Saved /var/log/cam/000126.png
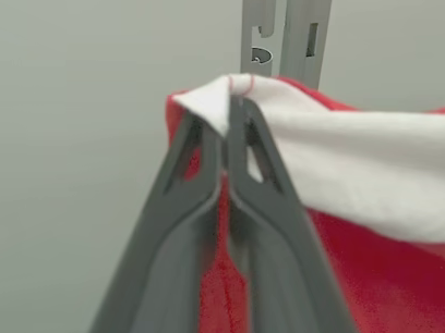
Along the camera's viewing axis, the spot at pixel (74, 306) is 64 cm out.
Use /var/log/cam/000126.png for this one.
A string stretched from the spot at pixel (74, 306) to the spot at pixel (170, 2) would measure 39 cm.
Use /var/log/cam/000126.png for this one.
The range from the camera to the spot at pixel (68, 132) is 48 cm.
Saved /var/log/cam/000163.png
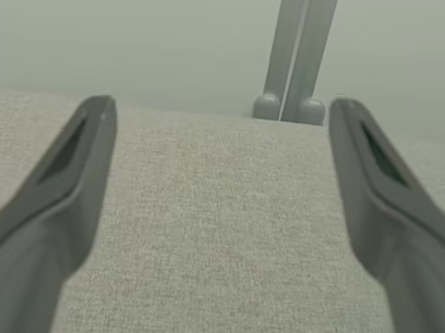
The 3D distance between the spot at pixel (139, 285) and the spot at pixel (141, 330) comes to 3 cm.
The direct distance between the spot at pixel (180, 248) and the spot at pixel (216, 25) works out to 49 cm.
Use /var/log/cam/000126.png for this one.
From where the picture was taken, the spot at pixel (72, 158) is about 50 cm away.
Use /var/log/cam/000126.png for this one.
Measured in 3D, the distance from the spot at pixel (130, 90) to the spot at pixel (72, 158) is 9 cm.
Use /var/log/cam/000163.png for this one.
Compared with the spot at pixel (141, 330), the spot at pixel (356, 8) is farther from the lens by 47 cm.
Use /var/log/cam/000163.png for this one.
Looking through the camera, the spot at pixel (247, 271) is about 31 cm away.
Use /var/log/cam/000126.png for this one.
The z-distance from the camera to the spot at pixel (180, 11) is 43 cm.
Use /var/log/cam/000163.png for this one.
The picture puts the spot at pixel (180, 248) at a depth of 31 cm.
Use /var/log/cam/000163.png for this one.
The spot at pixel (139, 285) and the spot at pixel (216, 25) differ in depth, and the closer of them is the spot at pixel (139, 285).
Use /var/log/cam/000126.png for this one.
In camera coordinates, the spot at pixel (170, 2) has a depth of 42 cm.
